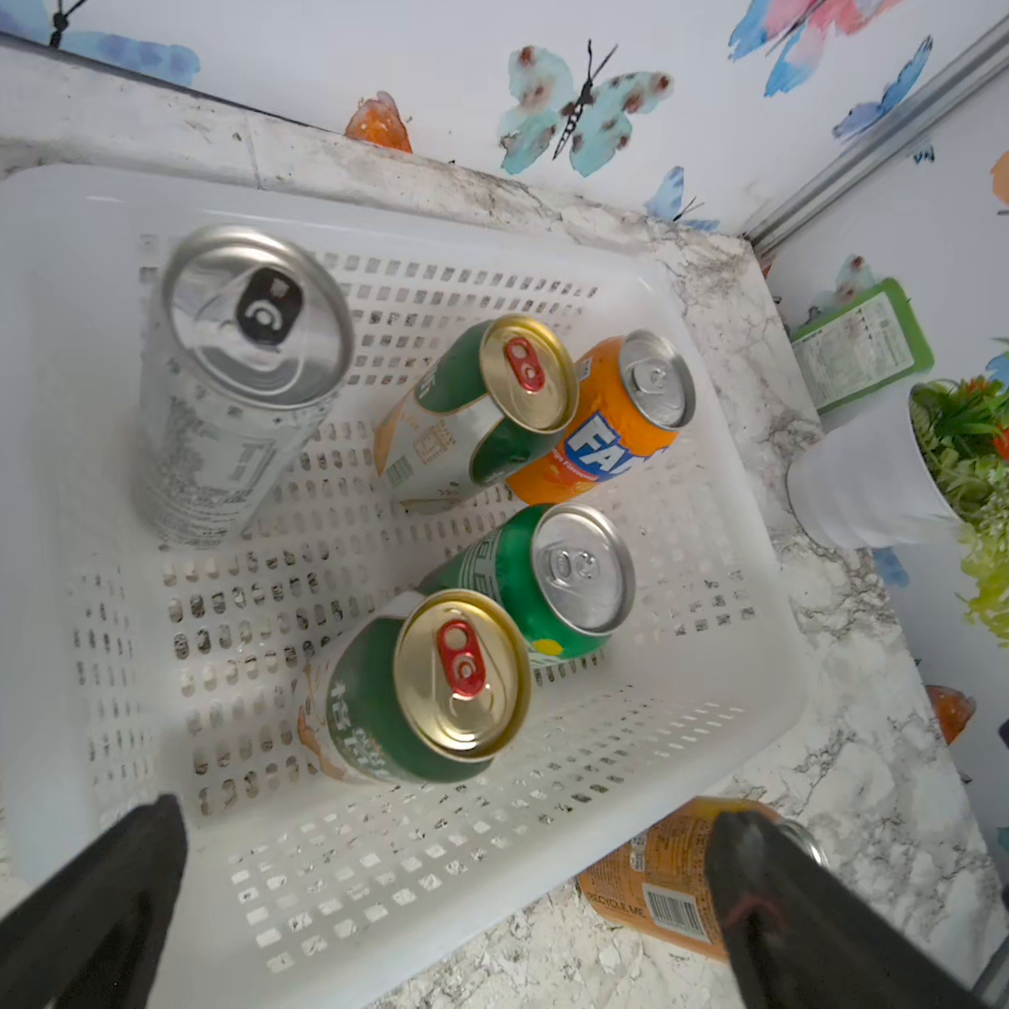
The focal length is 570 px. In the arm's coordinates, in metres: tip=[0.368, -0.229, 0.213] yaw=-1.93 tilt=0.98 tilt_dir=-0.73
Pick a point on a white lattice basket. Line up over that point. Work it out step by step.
White lattice basket: pixel (146, 649)
Spot straight below the gripper: (240, 803)
Offset right in the picture ≈ -0.047 m
Offset up in the picture ≈ 0.057 m
Picture right, in the arm's axes = (cos(yaw), sin(yaw)) = (cos(-1.93), sin(-1.93)) = (-0.352, -0.936)
Picture up, in the arm's axes = (-sin(yaw), cos(yaw)) = (0.936, -0.352)
Move = offset right × picture right + offset up × picture up = -0.047 × (-0.352, -0.936) + 0.057 × (0.936, -0.352) = (0.070, 0.024) m
Target = tip + move = (0.368, -0.229) + (0.070, 0.024) = (0.438, -0.205) m
Distance to move = √(0.070² + 0.024²) = 0.074 m
Lined up to begin with (within 0.02 m)? 0.074 ≥ 0.02, so no
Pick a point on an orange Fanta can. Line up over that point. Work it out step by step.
Orange Fanta can: pixel (634, 411)
Spot straight below the gripper: (240, 803)
Offset right in the picture ≈ 0.145 m
Offset up in the picture ≈ 0.165 m
Picture right, in the arm's axes = (cos(yaw), sin(yaw)) = (cos(-1.93), sin(-1.93)) = (-0.352, -0.936)
Picture up, in the arm's axes = (-sin(yaw), cos(yaw)) = (0.936, -0.352)
Move = offset right × picture right + offset up × picture up = 0.145 × (-0.352, -0.936) + 0.165 × (0.936, -0.352) = (0.103, -0.194) m
Target = tip + move = (0.368, -0.229) + (0.103, -0.194) = (0.471, -0.423) m
Distance to move = √(0.103² + (-0.194)²) = 0.220 m
Lined up to begin with (within 0.02 m)? 0.220 ≥ 0.02, so no
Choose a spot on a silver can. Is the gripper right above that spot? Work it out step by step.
Silver can: pixel (247, 324)
Spot straight below the gripper: (240, 803)
Offset right in the picture ≈ -0.040 m
Offset up in the picture ≈ 0.115 m
Picture right, in the arm's axes = (cos(yaw), sin(yaw)) = (cos(-1.93), sin(-1.93)) = (-0.352, -0.936)
Picture up, in the arm's axes = (-sin(yaw), cos(yaw)) = (0.936, -0.352)
Move = offset right × picture right + offset up × picture up = -0.040 × (-0.352, -0.936) + 0.115 × (0.936, -0.352) = (0.122, -0.003) m
Target = tip + move = (0.368, -0.229) + (0.122, -0.003) = (0.490, -0.232) m
Distance to move = √(0.122² + (-0.003)²) = 0.122 m
Lined up (within 0.02 m)? 0.122 ≥ 0.02, so no
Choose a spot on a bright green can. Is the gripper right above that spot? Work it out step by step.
Bright green can: pixel (550, 562)
Spot straight below the gripper: (240, 803)
Offset right in the picture ≈ 0.090 m
Offset up in the picture ≈ 0.083 m
Picture right, in the arm's axes = (cos(yaw), sin(yaw)) = (cos(-1.93), sin(-1.93)) = (-0.352, -0.936)
Picture up, in the arm's axes = (-sin(yaw), cos(yaw)) = (0.936, -0.352)
Move = offset right × picture right + offset up × picture up = 0.090 × (-0.352, -0.936) + 0.083 × (0.936, -0.352) = (0.046, -0.113) m
Target = tip + move = (0.368, -0.229) + (0.046, -0.113) = (0.414, -0.342) m
Distance to move = √(0.046² + (-0.113)²) = 0.122 m
Lined up (within 0.02 m)? 0.122 ≥ 0.02, so no
